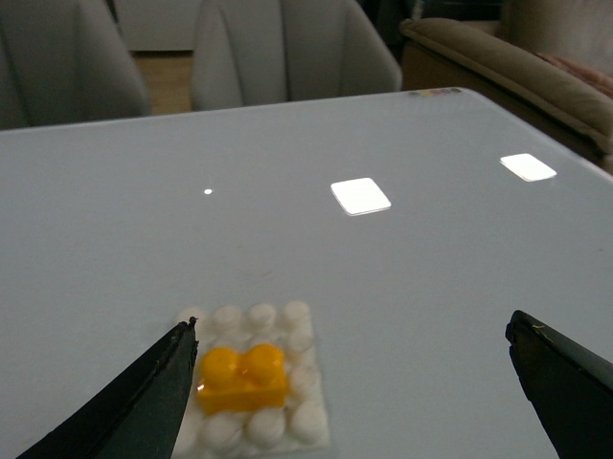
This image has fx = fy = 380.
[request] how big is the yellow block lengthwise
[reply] 5.8 cm.
